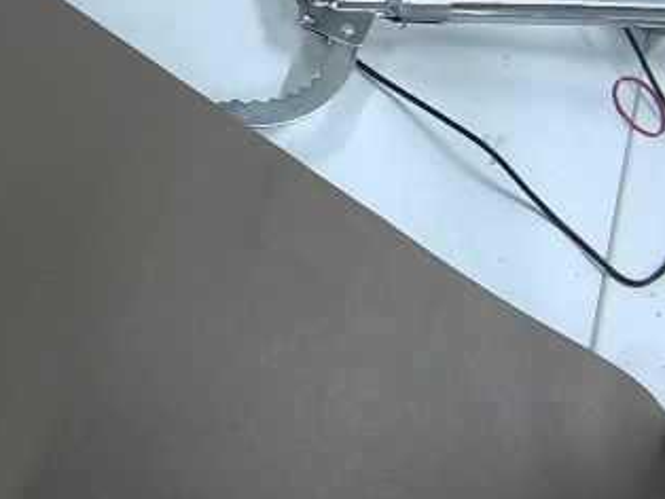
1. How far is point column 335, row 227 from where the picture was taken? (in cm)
The camera is 30.9 cm from point column 335, row 227.
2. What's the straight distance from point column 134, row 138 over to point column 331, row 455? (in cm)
Just about 10.5 cm.
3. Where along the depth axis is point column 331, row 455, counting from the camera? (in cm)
Close to 27.8 cm.
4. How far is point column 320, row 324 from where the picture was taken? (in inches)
Looks like 11.5 in.
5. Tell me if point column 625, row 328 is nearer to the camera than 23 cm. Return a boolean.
False
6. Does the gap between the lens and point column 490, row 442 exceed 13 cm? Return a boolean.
True
